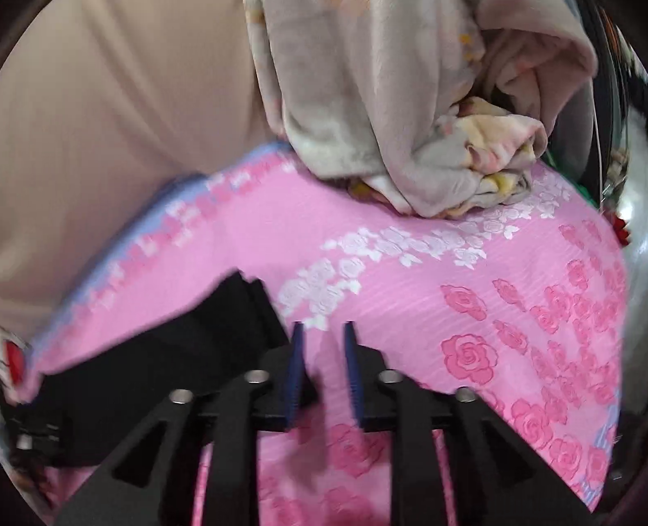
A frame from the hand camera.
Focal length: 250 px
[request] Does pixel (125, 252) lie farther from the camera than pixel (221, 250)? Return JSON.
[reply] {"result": true}
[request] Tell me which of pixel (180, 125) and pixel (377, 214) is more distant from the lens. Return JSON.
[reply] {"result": "pixel (180, 125)"}
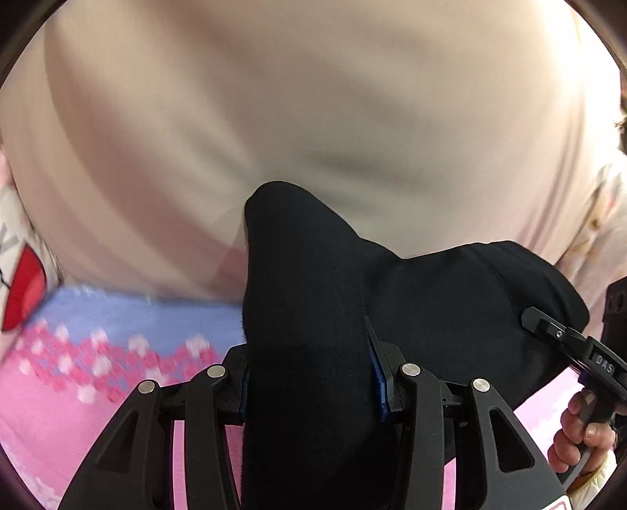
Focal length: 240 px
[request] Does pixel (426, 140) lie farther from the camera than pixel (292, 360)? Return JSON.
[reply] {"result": true}
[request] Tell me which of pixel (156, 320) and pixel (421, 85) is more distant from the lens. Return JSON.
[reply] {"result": "pixel (156, 320)"}
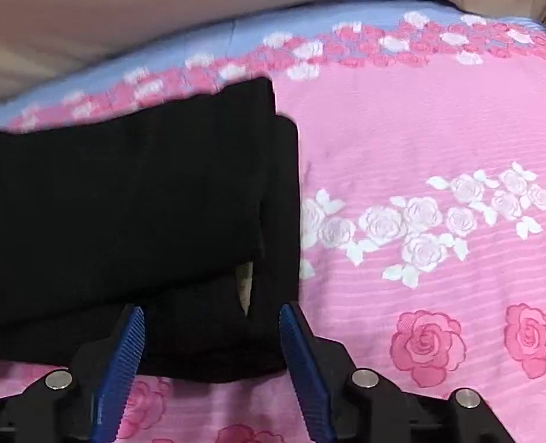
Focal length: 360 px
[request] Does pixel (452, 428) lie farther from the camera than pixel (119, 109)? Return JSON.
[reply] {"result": false}
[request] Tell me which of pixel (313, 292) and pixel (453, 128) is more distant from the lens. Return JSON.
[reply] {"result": "pixel (453, 128)"}
